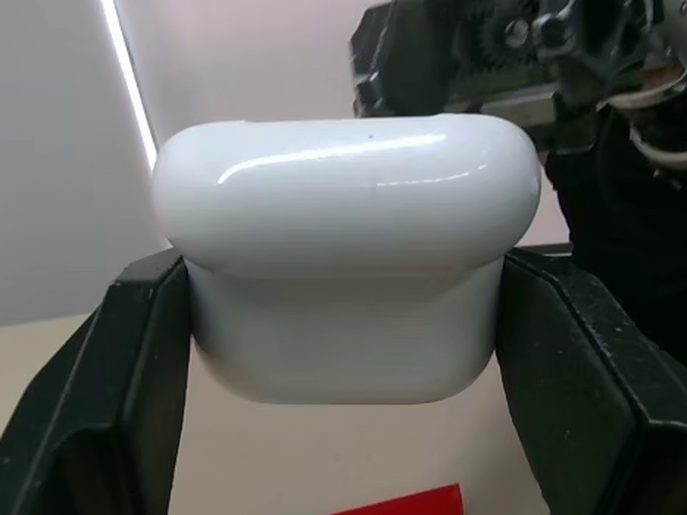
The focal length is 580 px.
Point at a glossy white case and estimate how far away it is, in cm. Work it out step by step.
Location: (343, 243)
Edge pixels: (188, 267), (503, 256)
Span in the image = √((503 − 188)² + (267 − 256)²) = 315 px
Physical span ≈ 4.6 cm
Distance from the camera = focal length × physical span / span in the image = 580 × 4.6 / 315 = 8.5 cm
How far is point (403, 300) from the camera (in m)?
0.087
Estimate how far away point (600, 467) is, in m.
0.063
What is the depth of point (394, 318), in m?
0.088
